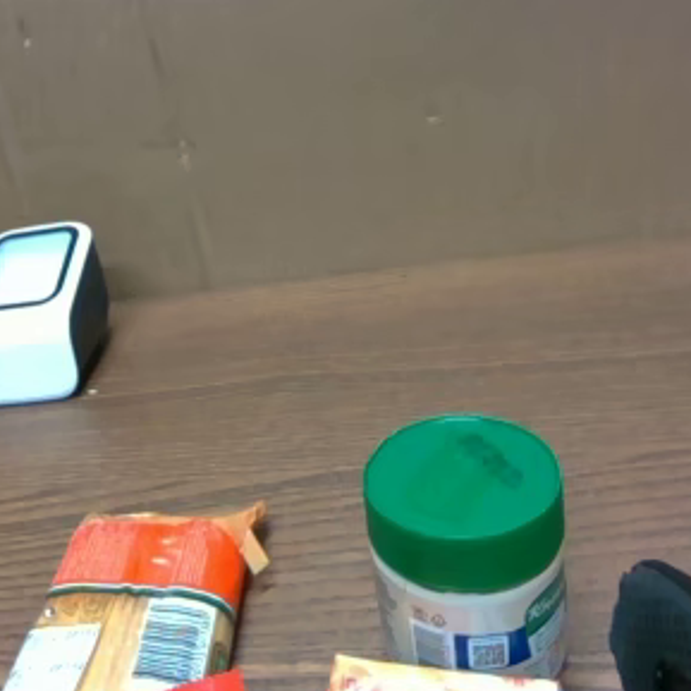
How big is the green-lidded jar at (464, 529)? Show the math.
Actual size ≈ 8.4 cm
Edge pixels: (461, 416), (468, 667)
Size in pixels = √((468 - 461)² + (667 - 416)²) = 251 px
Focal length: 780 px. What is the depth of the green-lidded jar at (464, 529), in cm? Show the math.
Distance = focal length · actual size / size in pixels = 780 · 8.4 / 251 = 26.1 cm
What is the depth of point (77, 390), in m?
0.54
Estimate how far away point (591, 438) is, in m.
0.39
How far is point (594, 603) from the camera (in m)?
0.30
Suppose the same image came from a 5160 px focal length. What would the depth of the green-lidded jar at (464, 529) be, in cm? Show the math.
Distance = focal length · actual size / size in pixels = 5160 · 8.4 / 251 = 172.7 cm
